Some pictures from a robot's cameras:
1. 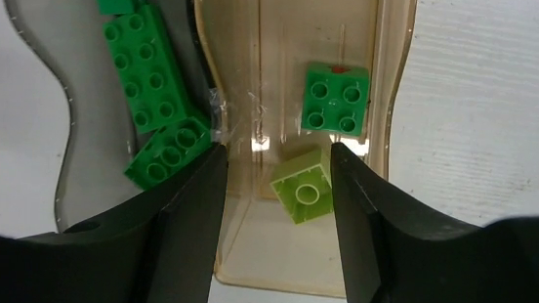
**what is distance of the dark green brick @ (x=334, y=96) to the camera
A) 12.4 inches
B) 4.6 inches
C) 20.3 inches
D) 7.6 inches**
D

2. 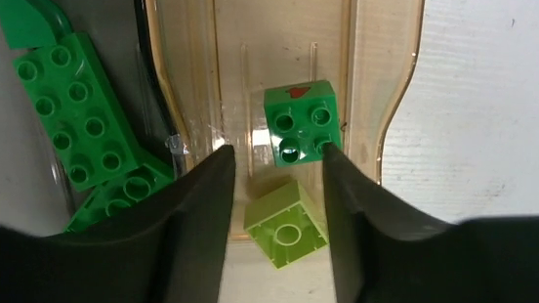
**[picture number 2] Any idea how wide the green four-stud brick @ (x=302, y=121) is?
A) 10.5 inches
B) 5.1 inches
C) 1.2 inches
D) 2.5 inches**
C

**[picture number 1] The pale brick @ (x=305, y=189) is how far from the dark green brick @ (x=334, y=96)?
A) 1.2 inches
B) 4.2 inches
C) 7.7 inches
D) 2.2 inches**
D

